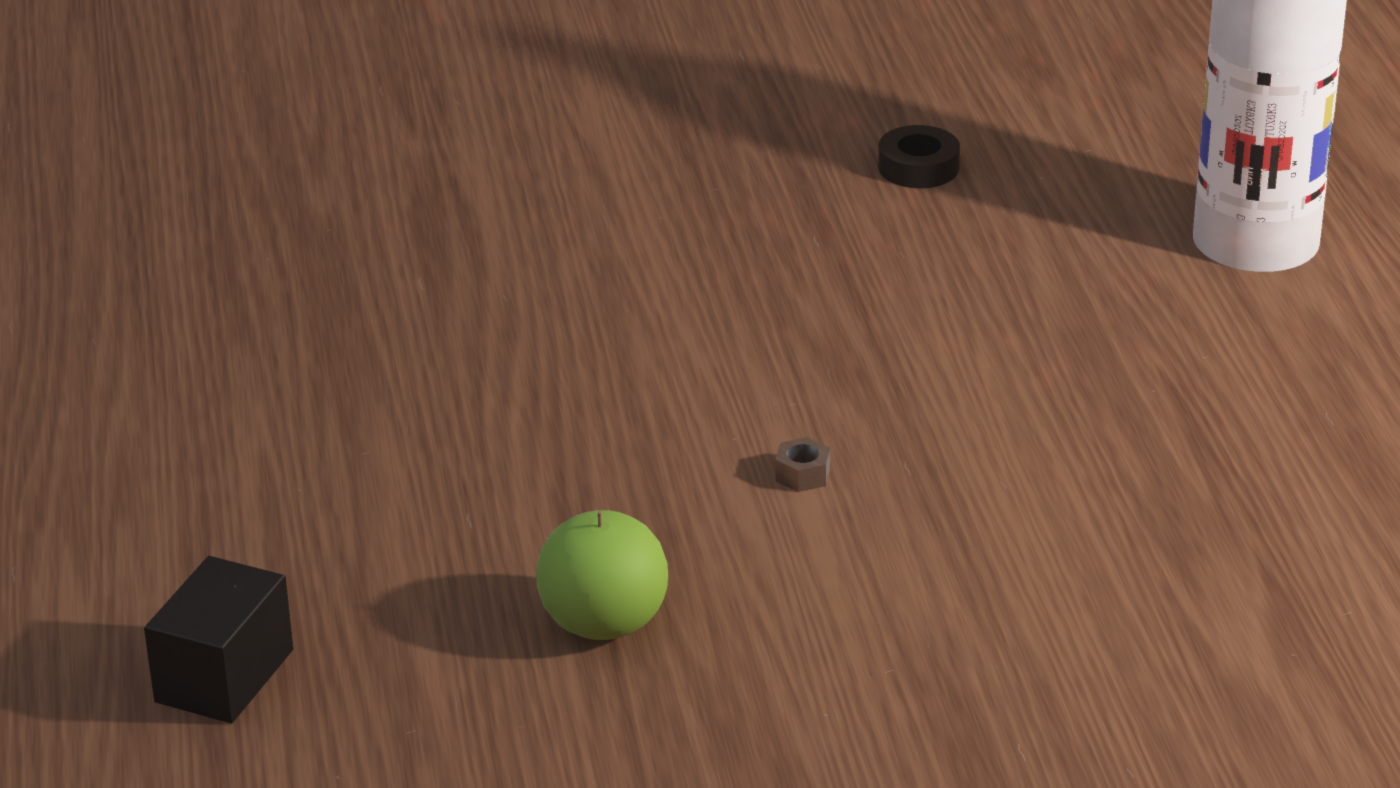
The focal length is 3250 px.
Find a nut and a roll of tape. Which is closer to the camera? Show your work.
Nut: at (802, 464), depth: about 203.2 cm
Roll of tape: at (919, 156), depth: about 234.1 cm
Depths: 203.2 < 234.1
Closer: nut
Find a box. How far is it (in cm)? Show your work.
Location: (219, 639)
Edge pixels: (164, 704), (273, 572)
Apparent size = sqrt((273 - 164)^2 + (704 - 572)^2) = 171 px
True size: about 9.8 cm
Distance from the camera = focal length * true size / apparent size = 3250 * 9.8 / 171 = 186.3 cm
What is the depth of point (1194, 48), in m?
2.509
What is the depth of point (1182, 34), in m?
2.529
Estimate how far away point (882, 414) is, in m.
2.106
